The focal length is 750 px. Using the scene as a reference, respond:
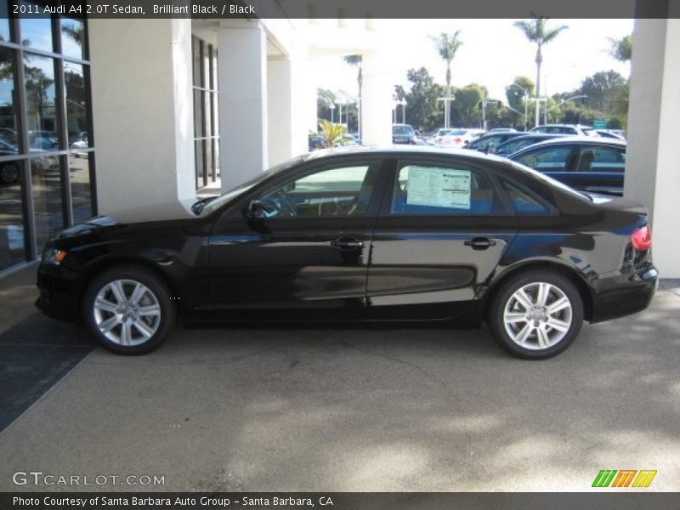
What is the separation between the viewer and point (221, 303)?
5.52 m

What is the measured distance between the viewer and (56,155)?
31.8 feet

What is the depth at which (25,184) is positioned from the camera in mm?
8688

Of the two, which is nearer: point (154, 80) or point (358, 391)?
point (358, 391)

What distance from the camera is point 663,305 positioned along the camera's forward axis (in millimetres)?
7188

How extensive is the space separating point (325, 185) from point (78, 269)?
194cm

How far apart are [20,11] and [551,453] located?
25.0 feet

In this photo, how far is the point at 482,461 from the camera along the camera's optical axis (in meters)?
4.01

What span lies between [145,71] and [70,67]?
2.30m

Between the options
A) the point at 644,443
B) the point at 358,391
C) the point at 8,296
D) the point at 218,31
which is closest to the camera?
the point at 644,443

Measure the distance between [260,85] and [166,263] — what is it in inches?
384

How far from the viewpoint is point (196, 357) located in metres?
5.64

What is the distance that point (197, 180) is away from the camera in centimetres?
1881

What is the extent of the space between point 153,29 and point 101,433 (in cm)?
558

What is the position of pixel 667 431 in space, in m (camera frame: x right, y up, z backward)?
(1.94, -1.04, -4.41)

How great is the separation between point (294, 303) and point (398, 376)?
3.05 feet

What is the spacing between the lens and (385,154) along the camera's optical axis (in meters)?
5.68

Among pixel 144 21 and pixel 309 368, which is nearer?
pixel 309 368

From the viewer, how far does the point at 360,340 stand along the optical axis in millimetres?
6117

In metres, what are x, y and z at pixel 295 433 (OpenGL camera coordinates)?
(-0.26, -1.04, -4.33)

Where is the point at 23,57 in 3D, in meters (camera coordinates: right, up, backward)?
(-3.67, 2.29, -8.63)

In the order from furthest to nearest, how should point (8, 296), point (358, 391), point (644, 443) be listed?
point (8, 296) > point (358, 391) > point (644, 443)

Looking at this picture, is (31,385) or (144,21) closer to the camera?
(31,385)
